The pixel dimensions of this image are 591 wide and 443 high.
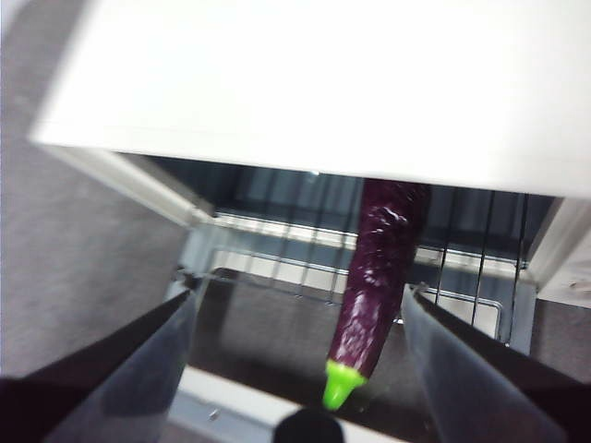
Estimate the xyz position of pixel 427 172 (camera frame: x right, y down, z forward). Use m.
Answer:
(0.048, -0.019, 0.161)

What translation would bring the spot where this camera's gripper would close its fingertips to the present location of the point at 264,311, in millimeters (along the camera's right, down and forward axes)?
(-35, 58, 247)

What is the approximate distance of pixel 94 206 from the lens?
0.49 metres

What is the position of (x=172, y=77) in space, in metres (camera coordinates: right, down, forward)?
(-0.071, -0.077, 0.227)

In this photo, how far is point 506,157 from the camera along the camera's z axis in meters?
0.15

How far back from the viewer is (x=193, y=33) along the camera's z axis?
0.23 meters

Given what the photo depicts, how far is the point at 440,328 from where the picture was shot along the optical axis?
105 millimetres

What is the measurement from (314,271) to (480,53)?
229 mm

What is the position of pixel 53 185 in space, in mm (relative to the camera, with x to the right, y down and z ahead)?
(-316, -43, 529)

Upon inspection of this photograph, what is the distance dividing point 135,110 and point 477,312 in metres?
0.26

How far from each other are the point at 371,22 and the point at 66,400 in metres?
0.19

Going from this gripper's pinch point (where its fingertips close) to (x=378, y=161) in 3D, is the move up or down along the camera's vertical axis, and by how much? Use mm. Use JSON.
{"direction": "up", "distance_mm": 50}

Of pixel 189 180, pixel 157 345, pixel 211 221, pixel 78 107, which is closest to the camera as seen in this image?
pixel 157 345

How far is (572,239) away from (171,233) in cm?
36.6

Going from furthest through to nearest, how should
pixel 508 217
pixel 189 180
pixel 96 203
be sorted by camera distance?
pixel 96 203, pixel 189 180, pixel 508 217

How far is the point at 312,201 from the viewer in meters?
0.36

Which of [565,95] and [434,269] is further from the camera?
[434,269]

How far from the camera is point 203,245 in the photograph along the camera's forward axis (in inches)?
15.13

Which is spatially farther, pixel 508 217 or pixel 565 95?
pixel 508 217

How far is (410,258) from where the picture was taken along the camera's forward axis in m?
0.26

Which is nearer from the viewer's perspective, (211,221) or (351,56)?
(351,56)

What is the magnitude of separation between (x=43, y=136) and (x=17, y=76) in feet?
1.69

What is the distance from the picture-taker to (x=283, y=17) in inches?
8.37

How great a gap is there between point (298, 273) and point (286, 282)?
0.060 feet

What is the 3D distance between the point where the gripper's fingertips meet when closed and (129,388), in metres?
0.06

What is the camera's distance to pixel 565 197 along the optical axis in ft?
0.48

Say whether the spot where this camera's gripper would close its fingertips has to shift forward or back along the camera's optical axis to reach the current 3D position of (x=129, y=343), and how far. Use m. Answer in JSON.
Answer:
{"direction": "back", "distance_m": 0.042}
